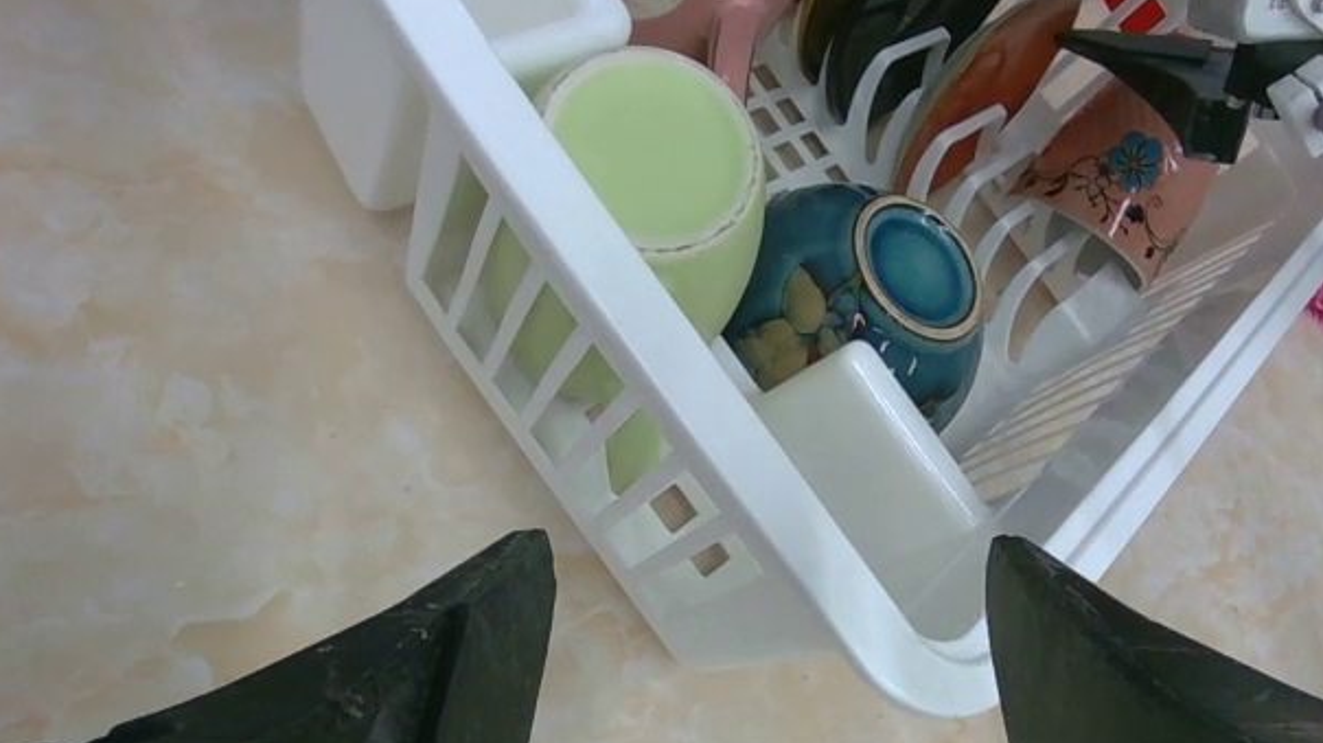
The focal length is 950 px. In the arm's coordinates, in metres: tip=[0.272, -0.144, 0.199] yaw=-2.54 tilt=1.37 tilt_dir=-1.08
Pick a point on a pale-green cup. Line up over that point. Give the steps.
Pale-green cup: at (647, 119)
Going straight down, the gripper lands at: (469, 736)
Error right in the image ≈ -0.011 m (measured parallel to the ground, though from here the point appears right of the landing spot)
Error up in the image ≈ 0.125 m
Image right, in the arm's axes = (cos(yaw), sin(yaw)) = (cos(-2.54), sin(-2.54)) = (-0.824, -0.566)
Image up, in the arm's axes = (-sin(yaw), cos(yaw)) = (0.566, -0.824)
Move = error right × image right + error up × image up = -0.011 × (-0.824, -0.566) + 0.125 × (0.566, -0.824) = (0.080, -0.097) m
Target = tip + move = (0.272, -0.144) + (0.080, -0.097) = (0.352, -0.241) m
Distance to move = √(0.080² + (-0.097)²) = 0.126 m
Lined up to begin with (within 0.02 m)? 0.126 ≥ 0.02, so no
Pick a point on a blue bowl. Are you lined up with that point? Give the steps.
Blue bowl: at (866, 275)
Going straight down, the gripper lands at: (469, 736)
Error right in the image ≈ 0.096 m
Error up in the image ≈ 0.154 m
Image right, in the arm's axes = (cos(yaw), sin(yaw)) = (cos(-2.54), sin(-2.54)) = (-0.824, -0.566)
Image up, in the arm's axes = (-sin(yaw), cos(yaw)) = (0.566, -0.824)
Move = error right × image right + error up × image up = 0.096 × (-0.824, -0.566) + 0.154 × (0.566, -0.824) = (0.008, -0.181) m
Target = tip + move = (0.272, -0.144) + (0.008, -0.181) = (0.280, -0.325) m
Distance to move = √(0.008² + (-0.181)²) = 0.181 m
Lined up (within 0.02 m)? 0.181 ≥ 0.02, so no
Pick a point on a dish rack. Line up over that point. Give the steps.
Dish rack: at (1137, 404)
Going straight down, the gripper lands at: (469, 736)
Error right in the image ≈ 0.164 m
Error up in the image ≈ 0.098 m
Image right, in the arm's axes = (cos(yaw), sin(yaw)) = (cos(-2.54), sin(-2.54)) = (-0.824, -0.566)
Image up, in the arm's axes = (-sin(yaw), cos(yaw)) = (0.566, -0.824)
Move = error right × image right + error up × image up = 0.164 × (-0.824, -0.566) + 0.098 × (0.566, -0.824) = (-0.080, -0.174) m
Target = tip + move = (0.272, -0.144) + (-0.080, -0.174) = (0.192, -0.318) m
Distance to move = √((-0.080)² + (-0.174)²) = 0.192 m
Lined up to begin with (within 0.02 m)? 0.192 ≥ 0.02, so no
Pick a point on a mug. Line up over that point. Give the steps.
Mug: at (1111, 174)
Going straight down, the gripper lands at: (469, 736)
Error right in the image ≈ 0.222 m
Error up in the image ≈ 0.248 m
Image right, in the arm's axes = (cos(yaw), sin(yaw)) = (cos(-2.54), sin(-2.54)) = (-0.824, -0.566)
Image up, in the arm's axes = (-sin(yaw), cos(yaw)) = (0.566, -0.824)
Move = error right × image right + error up × image up = 0.222 × (-0.824, -0.566) + 0.248 × (0.566, -0.824) = (-0.043, -0.330) m
Target = tip + move = (0.272, -0.144) + (-0.043, -0.330) = (0.229, -0.474) m
Distance to move = √((-0.043)² + (-0.330)²) = 0.333 m
Lined up to begin with (within 0.02 m)? 0.333 ≥ 0.02, so no
